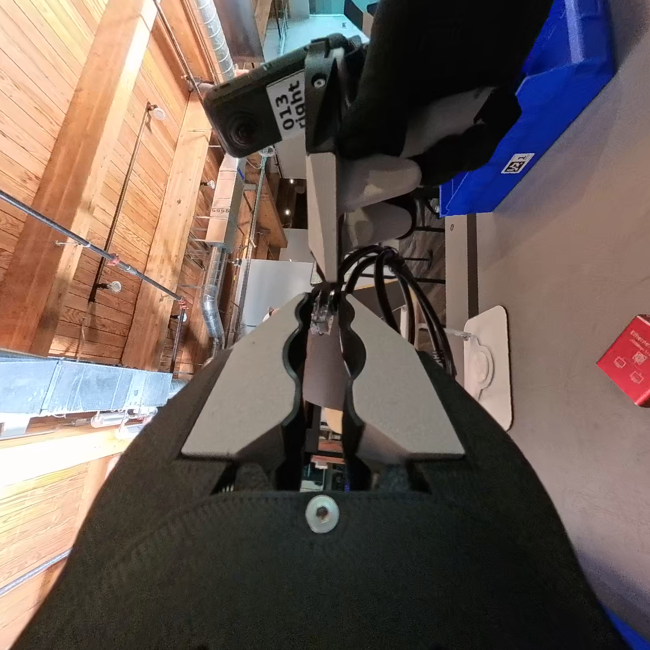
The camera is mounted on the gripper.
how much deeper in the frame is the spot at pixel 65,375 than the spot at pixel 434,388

approx. 154.9cm

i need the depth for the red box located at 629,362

approx. 25.6cm

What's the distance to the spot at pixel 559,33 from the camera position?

approx. 41.0cm

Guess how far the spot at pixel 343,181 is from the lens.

approx. 14.4cm

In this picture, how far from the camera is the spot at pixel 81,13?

approx. 235.8cm

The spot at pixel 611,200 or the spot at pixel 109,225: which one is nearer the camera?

the spot at pixel 611,200

